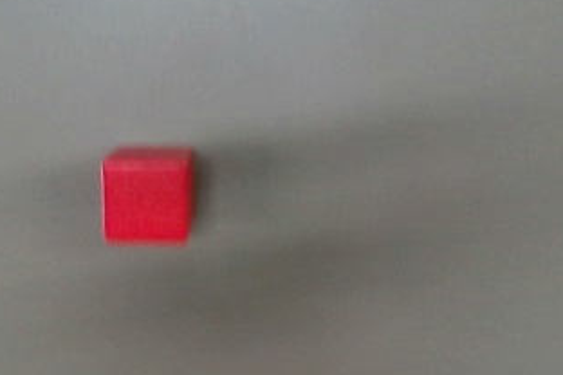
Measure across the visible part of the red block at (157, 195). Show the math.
Actual span ≈ 5.0 cm
Edges: (103, 195), (192, 195)
Span in pixels = 192 - 103 = 89 px
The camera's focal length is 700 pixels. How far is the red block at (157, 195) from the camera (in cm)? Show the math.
Depth = focal length × actual span / span in pixels = 700 × 5.0 / 89 = 39.3 cm
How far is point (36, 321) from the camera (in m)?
0.477
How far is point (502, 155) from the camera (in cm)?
43.7
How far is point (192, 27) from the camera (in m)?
0.426
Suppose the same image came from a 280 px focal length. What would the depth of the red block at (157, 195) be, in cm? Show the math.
Depth = focal length × actual span / span in pixels = 280 × 5.0 / 89 = 15.7 cm
